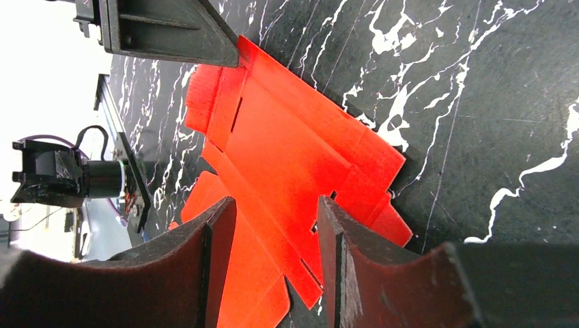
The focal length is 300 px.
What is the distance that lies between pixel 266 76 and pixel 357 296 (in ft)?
0.626

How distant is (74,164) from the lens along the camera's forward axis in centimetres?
42.9

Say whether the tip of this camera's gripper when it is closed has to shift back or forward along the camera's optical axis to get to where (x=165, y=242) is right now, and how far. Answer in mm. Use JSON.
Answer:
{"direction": "back", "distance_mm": 64}

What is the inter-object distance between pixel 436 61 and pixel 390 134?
0.041 m

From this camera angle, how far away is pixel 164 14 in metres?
0.198

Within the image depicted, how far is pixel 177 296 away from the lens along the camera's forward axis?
7.0cm

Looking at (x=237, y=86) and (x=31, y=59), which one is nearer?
(x=237, y=86)

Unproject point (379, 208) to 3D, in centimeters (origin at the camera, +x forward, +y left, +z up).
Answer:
(15.8, -4.8, -2.2)

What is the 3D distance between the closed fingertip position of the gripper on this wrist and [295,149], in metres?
0.065

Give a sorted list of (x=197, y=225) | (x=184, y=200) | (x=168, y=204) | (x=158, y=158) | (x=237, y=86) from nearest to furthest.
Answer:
(x=197, y=225) < (x=237, y=86) < (x=184, y=200) < (x=168, y=204) < (x=158, y=158)

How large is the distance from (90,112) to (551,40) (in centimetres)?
82.2

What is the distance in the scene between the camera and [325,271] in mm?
120

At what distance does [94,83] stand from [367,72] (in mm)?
702

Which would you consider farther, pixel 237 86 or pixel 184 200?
pixel 184 200

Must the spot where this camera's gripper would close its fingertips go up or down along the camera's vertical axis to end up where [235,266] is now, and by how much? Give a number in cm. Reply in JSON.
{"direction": "down", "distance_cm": 7.0}

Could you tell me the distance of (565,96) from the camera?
107mm

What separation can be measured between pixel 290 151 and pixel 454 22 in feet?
0.391

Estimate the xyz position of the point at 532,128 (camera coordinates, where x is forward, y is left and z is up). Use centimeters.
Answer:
(11.3, -9.4, 1.5)

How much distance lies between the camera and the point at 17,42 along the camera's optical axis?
1.778ft

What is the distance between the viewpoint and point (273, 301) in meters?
0.223

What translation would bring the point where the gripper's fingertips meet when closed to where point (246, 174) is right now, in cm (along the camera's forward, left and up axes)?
(9.8, 2.8, 1.1)

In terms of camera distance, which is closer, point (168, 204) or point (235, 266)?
point (235, 266)

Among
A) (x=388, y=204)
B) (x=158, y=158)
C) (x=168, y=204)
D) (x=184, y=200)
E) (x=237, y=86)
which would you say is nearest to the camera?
(x=388, y=204)

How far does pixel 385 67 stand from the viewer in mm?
159

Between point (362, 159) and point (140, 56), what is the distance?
163 mm

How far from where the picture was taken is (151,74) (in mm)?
427

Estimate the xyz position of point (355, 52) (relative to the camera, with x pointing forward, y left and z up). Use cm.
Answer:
(17.3, -3.8, 6.7)
